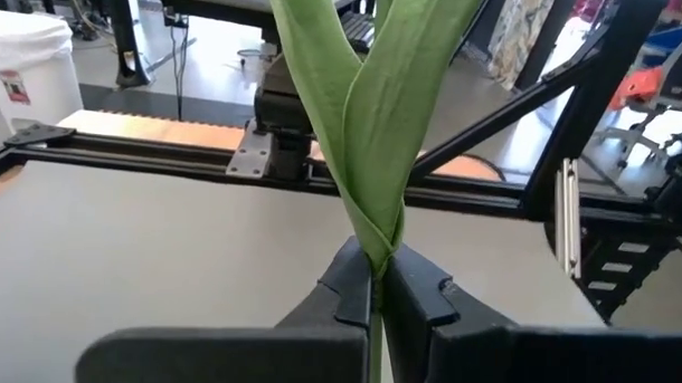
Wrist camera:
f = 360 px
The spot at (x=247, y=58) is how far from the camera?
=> 370.2 cm.
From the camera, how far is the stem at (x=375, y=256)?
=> 8.9 cm.
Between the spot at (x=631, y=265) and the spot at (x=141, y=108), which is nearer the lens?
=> The spot at (x=631, y=265).
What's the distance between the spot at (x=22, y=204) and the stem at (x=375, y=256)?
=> 49.3 cm.
